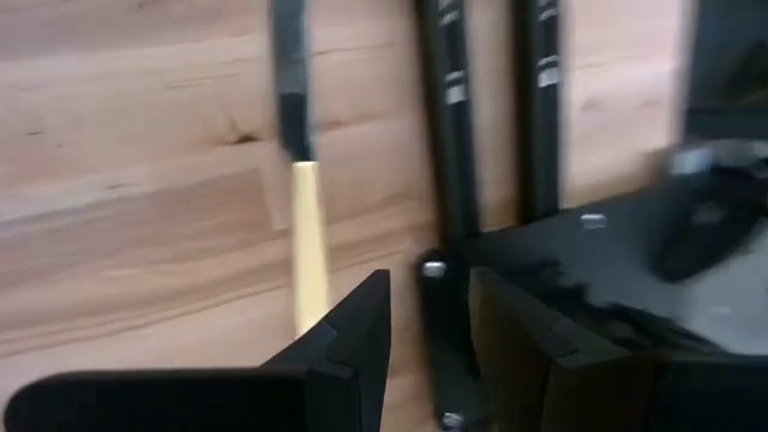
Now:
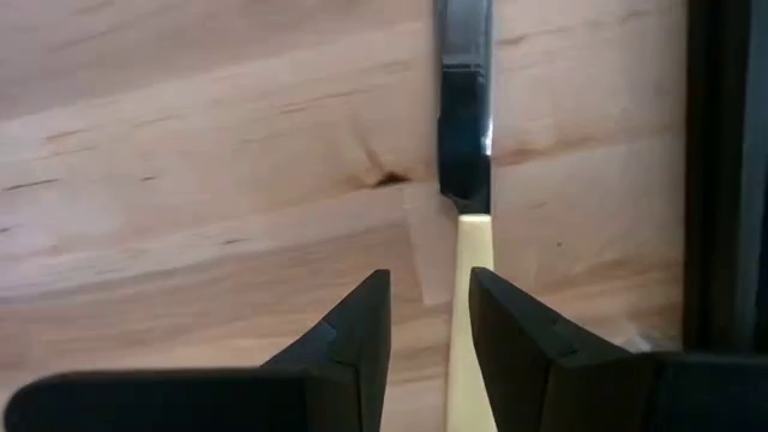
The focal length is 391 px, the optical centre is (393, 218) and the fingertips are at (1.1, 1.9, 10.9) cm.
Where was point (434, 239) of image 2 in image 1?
[276, 180]
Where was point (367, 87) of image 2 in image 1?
[226, 74]
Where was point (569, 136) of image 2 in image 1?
[360, 113]
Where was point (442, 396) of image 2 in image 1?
[288, 301]
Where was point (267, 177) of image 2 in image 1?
[149, 135]
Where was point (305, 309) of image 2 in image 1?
[179, 240]
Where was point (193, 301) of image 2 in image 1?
[74, 240]
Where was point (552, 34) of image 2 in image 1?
[346, 51]
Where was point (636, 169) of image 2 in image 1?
[401, 136]
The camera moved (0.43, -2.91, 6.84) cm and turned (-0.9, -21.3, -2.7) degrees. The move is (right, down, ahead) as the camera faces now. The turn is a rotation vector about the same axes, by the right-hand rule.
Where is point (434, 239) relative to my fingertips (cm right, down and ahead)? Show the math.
Match in image 1: (276, 180)
Lens distortion: small
With the camera's turn undone = (276, 180) rotated by (0.9, 21.3, 2.7) degrees = (427, 173)
Shift in y = 173 - 239 = -66 px
Pixels from centre = 173 - 218 = -45 px
Depth = (focal length · move down - pixels from centre · move ahead) / shift = (391 · (-2.91) - (-45) · 6.84) / (-66) = (-1137.81 - (-307.8)) / (-66) = -830.01 / (-66) = 12.6 cm
Right of the camera = (x - centre x) · depth / focal length = (434 - 393) · 12.6 / 391 = 1.3 cm
Down from the camera = (y - centre y) · depth / focal length = (239 - 218) · 12.6 / 391 = 0.7 cm
Offset = (right, down, depth) - fingertips = (1.3, 0.7, 12.6) - (1.1, 1.9, 10.9) = (0.2, -1.2, 1.7) cm
Would closing now pinch that exact spot? no
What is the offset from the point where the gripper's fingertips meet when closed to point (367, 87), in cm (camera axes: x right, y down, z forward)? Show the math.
Match in image 1: (226, 74)
Lens distortion: small, but there's too little parallax to triangulate reliably
Depth ≈ 11.7 cm
Right of the camera = (x - centre x) · depth / focal length = (367 - 393) · 11.7 / 391 = -0.8 cm
Down from the camera = (y - centre y) · depth / focal length = (87 - 218) · 11.7 / 391 = -3.9 cm
Offset = (right, down, depth) - fingertips = (-0.8, -3.9, 11.7) - (1.1, 1.9, 10.9) = (-1.9, -5.8, 0.8) cm
Would closing now pinch that exact spot? no
